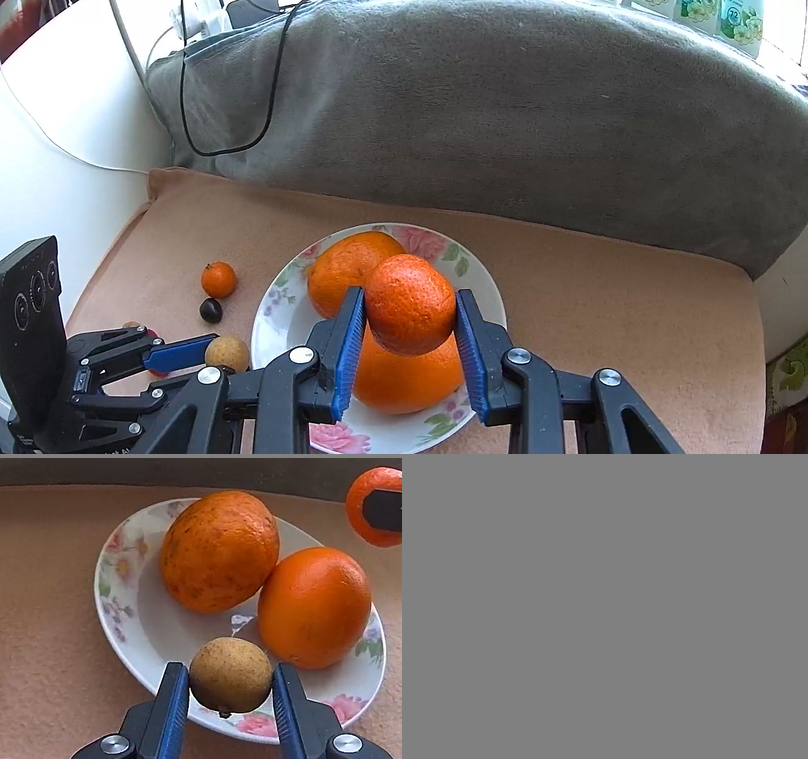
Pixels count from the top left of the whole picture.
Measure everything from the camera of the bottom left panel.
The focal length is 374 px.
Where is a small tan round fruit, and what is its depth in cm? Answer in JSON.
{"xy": [230, 675], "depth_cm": 11.3}
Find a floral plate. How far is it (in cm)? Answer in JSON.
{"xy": [121, 611], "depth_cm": 18.2}
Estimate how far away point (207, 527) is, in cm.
18.3
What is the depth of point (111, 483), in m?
0.254
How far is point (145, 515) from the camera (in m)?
0.230
